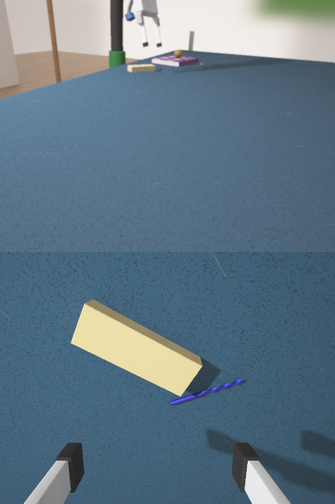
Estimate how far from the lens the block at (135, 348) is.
162 millimeters
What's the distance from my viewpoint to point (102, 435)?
234 millimeters
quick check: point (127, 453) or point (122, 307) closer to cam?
point (122, 307)
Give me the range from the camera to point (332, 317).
167 millimeters
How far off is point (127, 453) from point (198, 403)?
105 millimeters
